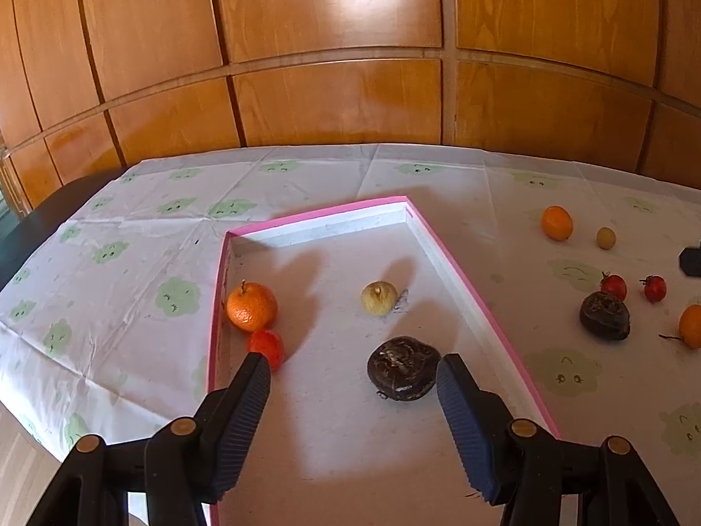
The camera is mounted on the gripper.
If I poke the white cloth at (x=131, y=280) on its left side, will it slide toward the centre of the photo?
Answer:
yes
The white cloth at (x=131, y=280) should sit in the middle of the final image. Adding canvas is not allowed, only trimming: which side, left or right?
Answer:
right
